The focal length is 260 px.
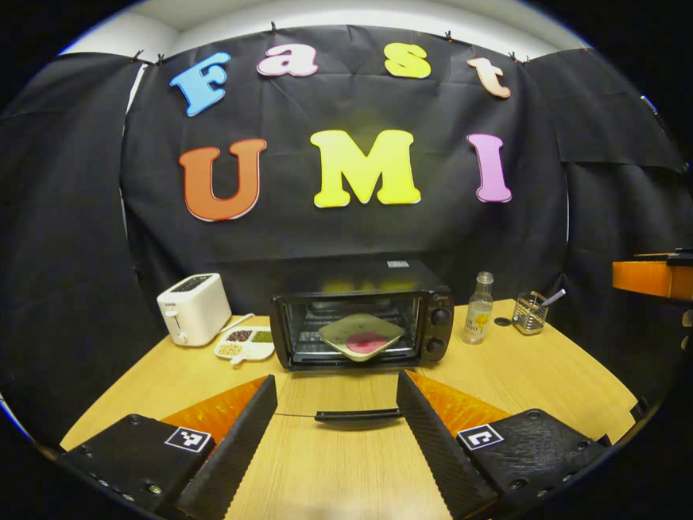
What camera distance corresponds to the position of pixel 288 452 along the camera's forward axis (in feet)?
0.856

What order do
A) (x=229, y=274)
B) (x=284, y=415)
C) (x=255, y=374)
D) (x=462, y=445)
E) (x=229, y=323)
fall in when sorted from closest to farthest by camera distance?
(x=462, y=445), (x=284, y=415), (x=255, y=374), (x=229, y=323), (x=229, y=274)

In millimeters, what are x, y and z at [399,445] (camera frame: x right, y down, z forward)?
(81, 305, 269)

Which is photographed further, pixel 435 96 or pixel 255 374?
pixel 435 96

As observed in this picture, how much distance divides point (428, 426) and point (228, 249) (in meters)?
0.797

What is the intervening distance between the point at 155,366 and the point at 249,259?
1.540 ft

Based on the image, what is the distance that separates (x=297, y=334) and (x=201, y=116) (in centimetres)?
88.7

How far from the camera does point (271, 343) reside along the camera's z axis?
1.808 feet

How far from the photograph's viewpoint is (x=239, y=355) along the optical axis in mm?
495

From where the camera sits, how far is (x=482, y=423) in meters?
0.073

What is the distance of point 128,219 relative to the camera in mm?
619

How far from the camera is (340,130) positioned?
2.423 feet

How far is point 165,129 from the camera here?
0.618 m

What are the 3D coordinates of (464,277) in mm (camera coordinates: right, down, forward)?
(417, 68, 825)

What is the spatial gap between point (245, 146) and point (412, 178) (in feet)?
1.854

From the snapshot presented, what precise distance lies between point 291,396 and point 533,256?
994 mm

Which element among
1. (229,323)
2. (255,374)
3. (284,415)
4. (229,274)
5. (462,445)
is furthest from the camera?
(229,274)

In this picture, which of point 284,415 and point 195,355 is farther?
point 195,355

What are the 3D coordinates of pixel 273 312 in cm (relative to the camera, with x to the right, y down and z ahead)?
(-12.8, 10.5, 42.6)

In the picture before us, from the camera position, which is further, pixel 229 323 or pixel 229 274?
pixel 229 274

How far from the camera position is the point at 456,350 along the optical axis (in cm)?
50.5

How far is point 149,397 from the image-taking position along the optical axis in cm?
31.2

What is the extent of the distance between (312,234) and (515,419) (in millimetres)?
756
